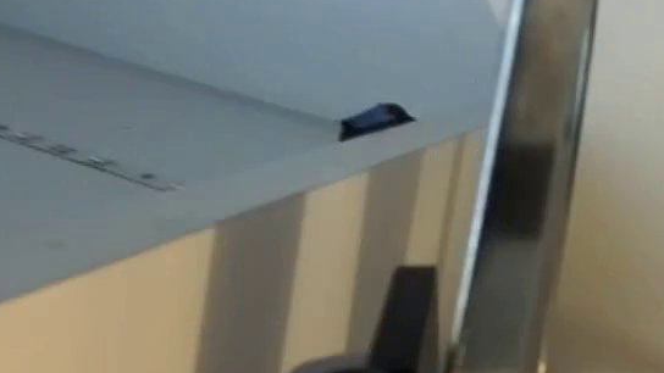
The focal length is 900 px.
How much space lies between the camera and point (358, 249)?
0.266m

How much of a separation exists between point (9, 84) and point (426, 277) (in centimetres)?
31.0

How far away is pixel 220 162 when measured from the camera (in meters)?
0.353

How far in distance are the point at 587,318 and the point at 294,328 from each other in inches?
8.27

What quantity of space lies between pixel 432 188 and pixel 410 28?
140 millimetres

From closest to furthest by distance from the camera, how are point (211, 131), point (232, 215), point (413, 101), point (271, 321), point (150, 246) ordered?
point (150, 246) < point (232, 215) < point (271, 321) < point (211, 131) < point (413, 101)

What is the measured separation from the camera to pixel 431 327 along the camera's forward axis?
0.141 metres

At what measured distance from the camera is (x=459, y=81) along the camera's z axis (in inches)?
16.54

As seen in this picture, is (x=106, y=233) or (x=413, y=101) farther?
(x=413, y=101)

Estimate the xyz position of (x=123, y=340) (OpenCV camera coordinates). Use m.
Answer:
(-0.038, 0.029, 0.180)

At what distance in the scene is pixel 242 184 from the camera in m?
0.225

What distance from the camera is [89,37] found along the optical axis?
1.689 ft

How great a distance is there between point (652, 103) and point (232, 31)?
0.707 ft

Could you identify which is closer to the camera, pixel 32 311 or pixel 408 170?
pixel 32 311

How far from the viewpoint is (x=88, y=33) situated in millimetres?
514

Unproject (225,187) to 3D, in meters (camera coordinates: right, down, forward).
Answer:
(-0.024, 0.000, 0.221)

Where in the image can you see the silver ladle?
[531, 140]

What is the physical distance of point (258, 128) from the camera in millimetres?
416
